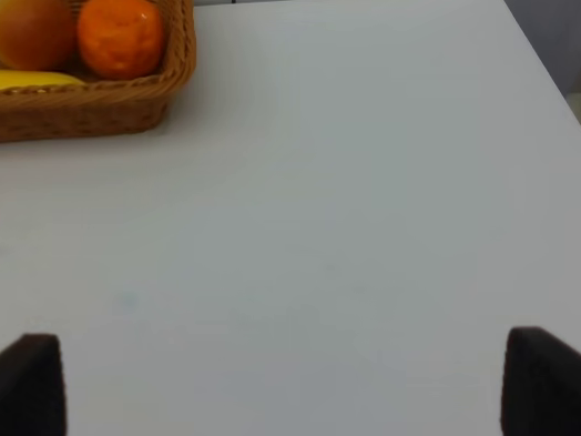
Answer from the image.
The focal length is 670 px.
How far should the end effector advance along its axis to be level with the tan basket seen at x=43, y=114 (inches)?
Approximately 14.2 inches.
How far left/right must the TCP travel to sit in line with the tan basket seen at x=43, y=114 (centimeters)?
Left 15.7 centimeters.
